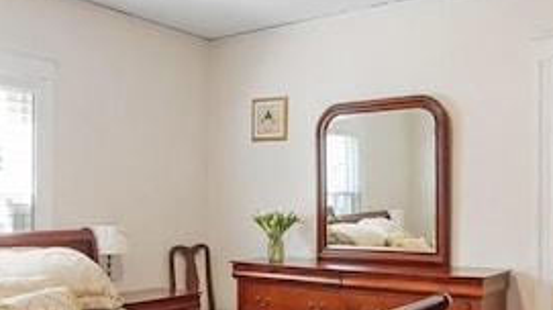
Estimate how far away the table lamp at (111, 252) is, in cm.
375.8
